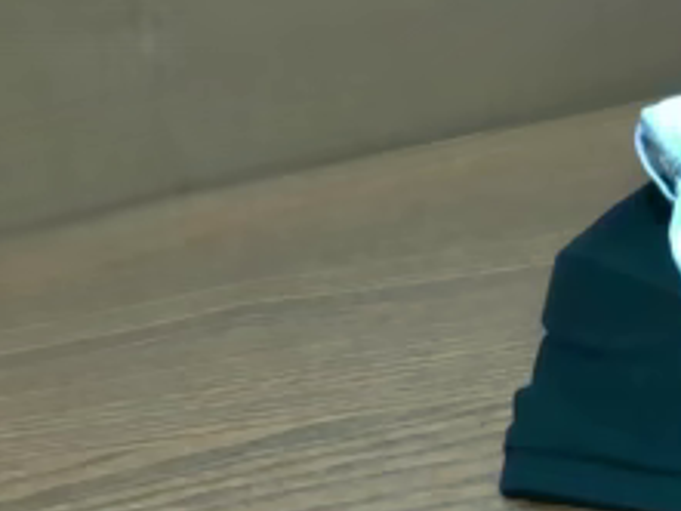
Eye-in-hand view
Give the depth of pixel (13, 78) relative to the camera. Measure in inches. Roughly 23.3in from the viewpoint.
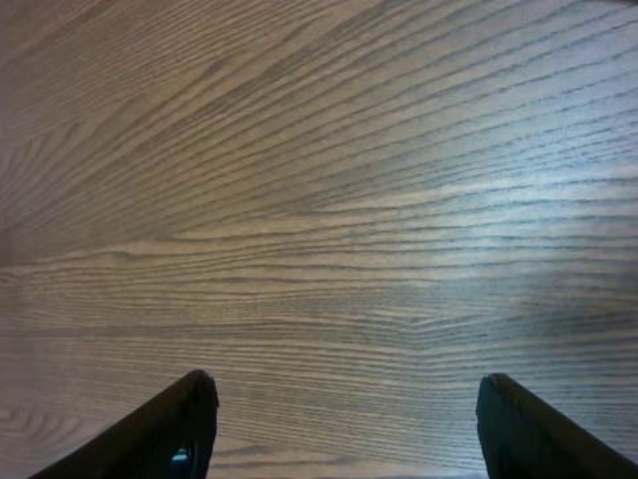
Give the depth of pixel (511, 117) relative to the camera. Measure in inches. Roughly 8.5in from the viewpoint.
